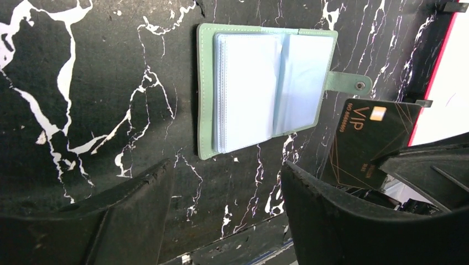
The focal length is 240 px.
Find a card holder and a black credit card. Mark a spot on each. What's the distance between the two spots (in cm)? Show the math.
Card holder: pixel (266, 77), depth ≈ 20.1 cm
Black credit card: pixel (376, 122), depth ≈ 18.3 cm
Gap across the image ≈ 9.1 cm
Depth gap = 20.1 - 18.3 = 1.8 cm
Total distance = √(gap across the image² + depth gap²) = √(9.1² + 1.8²) = 9.3 cm
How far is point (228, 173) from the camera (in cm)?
23.2
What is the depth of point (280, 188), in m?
0.298
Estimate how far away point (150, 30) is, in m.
0.146
